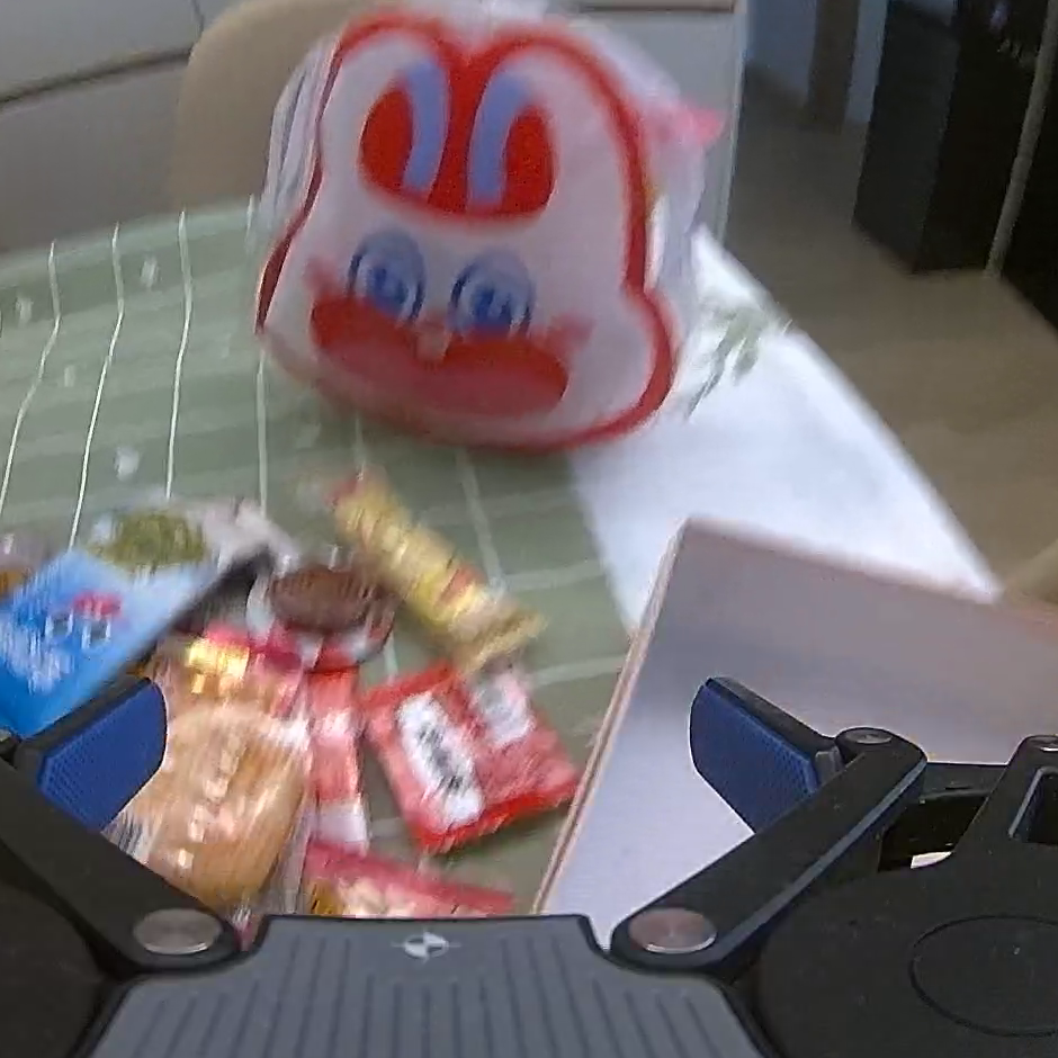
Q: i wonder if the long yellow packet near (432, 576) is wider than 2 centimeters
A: Yes
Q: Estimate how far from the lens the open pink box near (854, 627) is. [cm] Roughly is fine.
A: It's roughly 28 centimeters from the lens.
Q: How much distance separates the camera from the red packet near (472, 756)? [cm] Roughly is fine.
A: Estimated at 29 centimeters.
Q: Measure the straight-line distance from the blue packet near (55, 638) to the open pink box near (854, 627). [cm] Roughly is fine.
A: I'd say 31 centimeters.
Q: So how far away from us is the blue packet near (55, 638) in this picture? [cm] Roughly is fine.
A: Somewhere near 31 centimeters.
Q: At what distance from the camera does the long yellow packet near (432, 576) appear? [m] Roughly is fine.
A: 0.34 meters.
